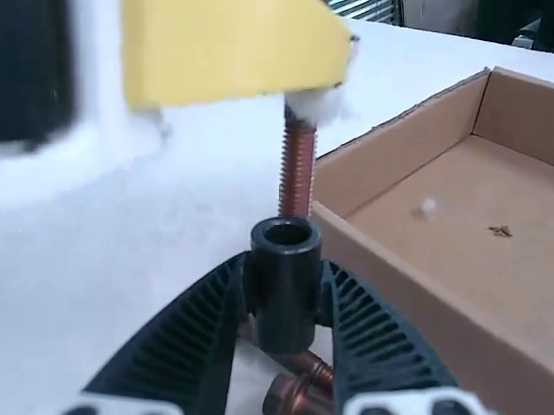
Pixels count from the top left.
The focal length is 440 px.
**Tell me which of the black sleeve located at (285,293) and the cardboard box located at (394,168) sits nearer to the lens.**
The black sleeve, it seems.

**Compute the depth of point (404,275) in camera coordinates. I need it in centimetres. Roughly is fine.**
14 centimetres.

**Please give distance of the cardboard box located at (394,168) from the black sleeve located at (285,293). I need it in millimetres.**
The distance is about 136 millimetres.

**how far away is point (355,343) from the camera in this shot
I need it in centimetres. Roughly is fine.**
It's 9 centimetres away.

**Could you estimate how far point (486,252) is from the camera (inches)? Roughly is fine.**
The camera is 8 inches from point (486,252).

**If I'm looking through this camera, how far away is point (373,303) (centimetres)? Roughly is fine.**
Maybe 10 centimetres.

